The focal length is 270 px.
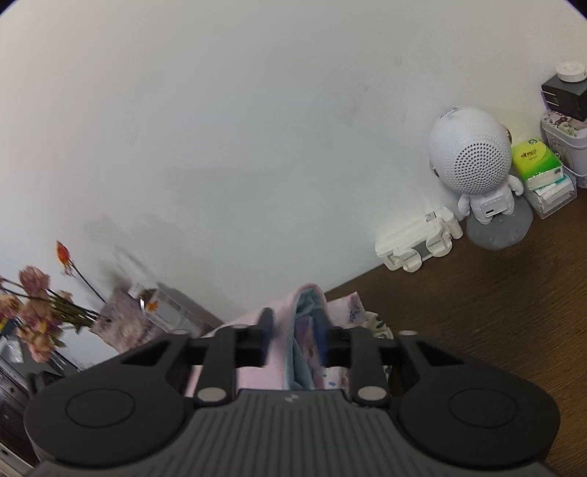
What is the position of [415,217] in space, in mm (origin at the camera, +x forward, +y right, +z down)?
(296, 142, -35)

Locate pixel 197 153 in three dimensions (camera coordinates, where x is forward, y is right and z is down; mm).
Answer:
(301, -115, -113)

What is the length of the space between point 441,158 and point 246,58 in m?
0.206

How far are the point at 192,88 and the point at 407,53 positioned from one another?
0.733ft

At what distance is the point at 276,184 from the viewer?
1.018ft

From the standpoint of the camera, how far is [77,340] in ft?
3.660

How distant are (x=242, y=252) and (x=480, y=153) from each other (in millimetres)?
321

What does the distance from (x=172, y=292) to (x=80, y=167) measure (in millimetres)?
299

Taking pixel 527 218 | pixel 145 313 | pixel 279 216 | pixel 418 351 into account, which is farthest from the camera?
pixel 145 313

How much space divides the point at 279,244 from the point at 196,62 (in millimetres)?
249

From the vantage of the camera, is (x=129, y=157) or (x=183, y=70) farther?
(x=129, y=157)

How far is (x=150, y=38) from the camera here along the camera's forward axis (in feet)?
0.685

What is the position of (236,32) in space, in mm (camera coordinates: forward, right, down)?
(203, -56, -211)

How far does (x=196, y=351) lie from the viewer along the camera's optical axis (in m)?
0.083

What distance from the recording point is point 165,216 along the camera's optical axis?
37.6 cm

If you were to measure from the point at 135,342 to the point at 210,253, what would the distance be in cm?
29.2

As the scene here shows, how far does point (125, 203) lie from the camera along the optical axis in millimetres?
376

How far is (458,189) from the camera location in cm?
21.0

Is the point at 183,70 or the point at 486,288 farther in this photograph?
the point at 183,70

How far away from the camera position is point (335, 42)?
0.197 metres

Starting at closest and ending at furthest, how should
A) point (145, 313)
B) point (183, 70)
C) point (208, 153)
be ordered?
point (183, 70), point (208, 153), point (145, 313)

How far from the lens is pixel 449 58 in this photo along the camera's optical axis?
0.585 feet

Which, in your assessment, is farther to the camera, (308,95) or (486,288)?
(308,95)
